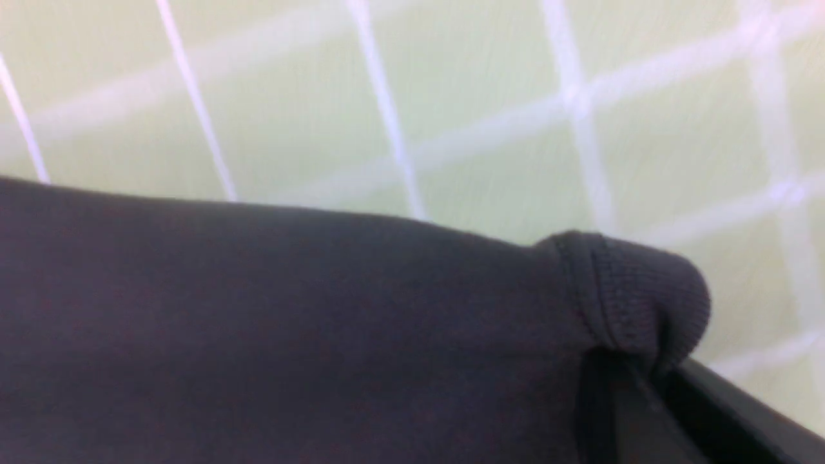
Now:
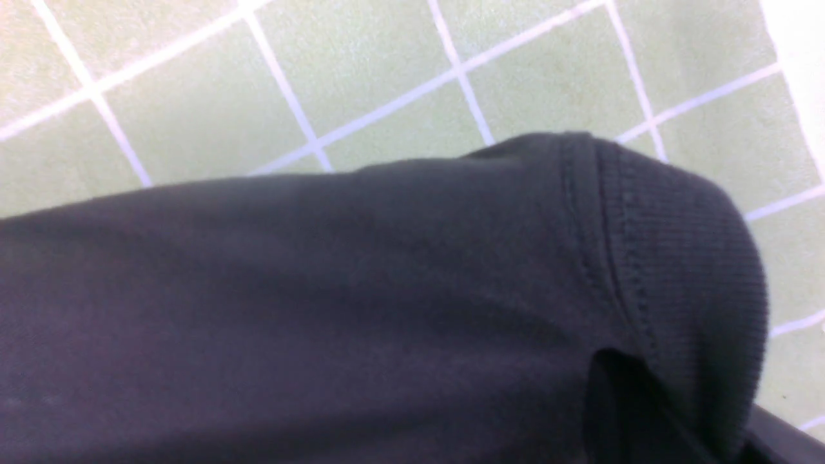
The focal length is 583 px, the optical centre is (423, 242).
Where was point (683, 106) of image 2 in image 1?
out of view
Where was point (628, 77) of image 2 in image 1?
out of view
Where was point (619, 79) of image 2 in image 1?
out of view
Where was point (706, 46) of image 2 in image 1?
out of view
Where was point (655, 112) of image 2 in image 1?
out of view
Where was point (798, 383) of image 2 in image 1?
out of view
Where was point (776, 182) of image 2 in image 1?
out of view
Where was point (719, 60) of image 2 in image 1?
out of view
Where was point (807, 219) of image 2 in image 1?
out of view
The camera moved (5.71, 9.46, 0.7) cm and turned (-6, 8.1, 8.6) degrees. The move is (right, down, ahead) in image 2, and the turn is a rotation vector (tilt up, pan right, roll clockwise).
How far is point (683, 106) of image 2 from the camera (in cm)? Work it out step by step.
In image 1: out of view, so can't triangulate
Estimated depth: about 18.1 cm
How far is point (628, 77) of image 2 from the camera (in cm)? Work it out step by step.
In image 1: out of view, so can't triangulate
Estimated depth: about 17.6 cm
